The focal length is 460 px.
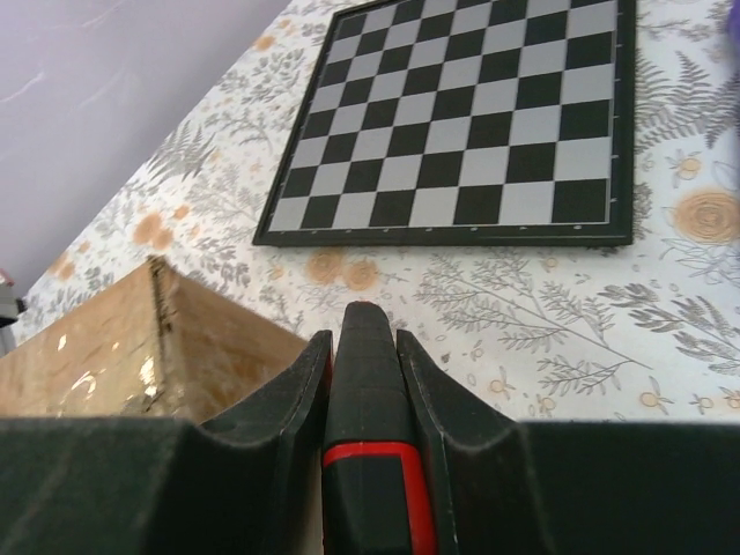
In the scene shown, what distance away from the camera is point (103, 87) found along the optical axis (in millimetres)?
584

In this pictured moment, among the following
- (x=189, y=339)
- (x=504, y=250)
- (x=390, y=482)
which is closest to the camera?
(x=390, y=482)

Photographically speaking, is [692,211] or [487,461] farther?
[692,211]

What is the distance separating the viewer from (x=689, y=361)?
263mm

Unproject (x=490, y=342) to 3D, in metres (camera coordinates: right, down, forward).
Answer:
(0.084, 0.042, 0.317)

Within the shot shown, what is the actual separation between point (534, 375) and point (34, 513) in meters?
0.30

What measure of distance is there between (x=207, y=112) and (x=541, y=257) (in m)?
0.49

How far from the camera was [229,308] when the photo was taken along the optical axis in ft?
0.60

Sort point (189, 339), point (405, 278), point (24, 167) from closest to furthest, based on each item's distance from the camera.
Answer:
point (189, 339), point (405, 278), point (24, 167)

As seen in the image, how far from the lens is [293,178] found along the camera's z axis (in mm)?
445

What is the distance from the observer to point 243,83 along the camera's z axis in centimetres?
60.3

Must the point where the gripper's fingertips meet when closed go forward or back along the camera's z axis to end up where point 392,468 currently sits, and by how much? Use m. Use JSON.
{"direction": "back", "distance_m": 0.073}

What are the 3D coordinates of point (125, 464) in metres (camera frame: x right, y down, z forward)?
(-0.017, 0.013, 0.032)

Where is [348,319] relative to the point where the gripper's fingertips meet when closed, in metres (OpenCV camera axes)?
(-0.006, -0.007, 0.002)

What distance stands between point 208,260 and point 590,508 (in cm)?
49.0

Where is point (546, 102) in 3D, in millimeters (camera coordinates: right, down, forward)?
(139, -142, 356)

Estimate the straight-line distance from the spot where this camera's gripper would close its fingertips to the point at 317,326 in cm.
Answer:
24.1

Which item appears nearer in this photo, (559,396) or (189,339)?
(189,339)

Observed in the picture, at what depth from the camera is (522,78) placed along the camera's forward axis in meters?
0.38

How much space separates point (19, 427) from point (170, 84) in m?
0.71

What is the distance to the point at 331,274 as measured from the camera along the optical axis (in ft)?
1.32

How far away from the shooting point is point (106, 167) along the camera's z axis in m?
0.64

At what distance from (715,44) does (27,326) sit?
781mm

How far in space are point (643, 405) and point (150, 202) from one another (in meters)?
0.57

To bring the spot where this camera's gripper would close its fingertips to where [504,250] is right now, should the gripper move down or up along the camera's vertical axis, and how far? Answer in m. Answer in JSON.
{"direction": "up", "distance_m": 0.043}

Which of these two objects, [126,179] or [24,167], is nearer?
[24,167]

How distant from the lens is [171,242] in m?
0.52
